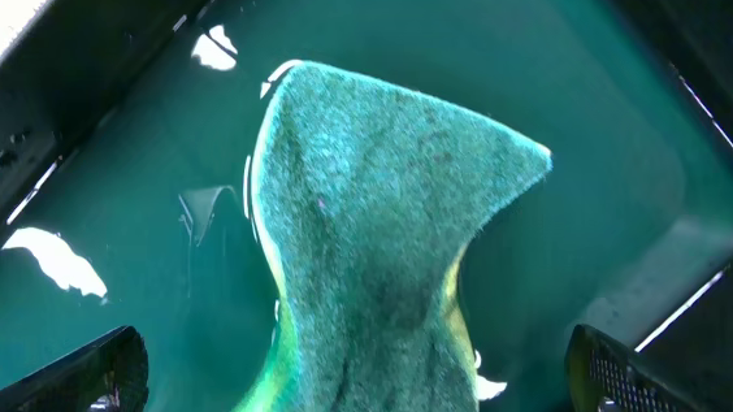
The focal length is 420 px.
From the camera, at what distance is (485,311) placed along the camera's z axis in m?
0.142

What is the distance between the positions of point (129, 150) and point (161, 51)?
3.0cm

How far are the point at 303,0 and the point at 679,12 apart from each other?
0.101 metres

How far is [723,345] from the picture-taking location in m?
0.128

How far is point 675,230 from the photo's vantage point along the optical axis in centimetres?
14.2

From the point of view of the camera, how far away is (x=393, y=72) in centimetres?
12.3

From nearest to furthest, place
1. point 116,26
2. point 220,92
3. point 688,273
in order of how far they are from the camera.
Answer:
point 116,26 → point 220,92 → point 688,273

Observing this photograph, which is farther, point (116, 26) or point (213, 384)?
point (213, 384)

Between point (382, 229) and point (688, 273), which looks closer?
point (382, 229)

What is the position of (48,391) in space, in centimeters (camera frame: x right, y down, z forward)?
(-5.1, 3.0, 6.6)

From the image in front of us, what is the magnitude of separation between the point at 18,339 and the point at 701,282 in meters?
0.221

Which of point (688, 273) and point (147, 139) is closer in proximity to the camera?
point (147, 139)

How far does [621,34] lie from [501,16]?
38 mm

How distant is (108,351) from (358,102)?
0.242ft

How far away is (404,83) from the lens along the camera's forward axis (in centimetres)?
12.4

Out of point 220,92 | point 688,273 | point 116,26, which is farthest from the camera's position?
point 688,273

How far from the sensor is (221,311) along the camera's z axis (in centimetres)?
13.3

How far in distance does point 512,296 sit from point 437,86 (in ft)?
0.241

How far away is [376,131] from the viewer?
100 mm

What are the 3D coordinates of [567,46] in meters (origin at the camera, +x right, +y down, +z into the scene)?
(0.060, -0.048, 0.127)

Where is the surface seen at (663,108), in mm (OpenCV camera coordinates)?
(93, -31, 133)

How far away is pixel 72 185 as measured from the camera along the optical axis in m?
0.120

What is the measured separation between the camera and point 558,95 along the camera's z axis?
130 millimetres
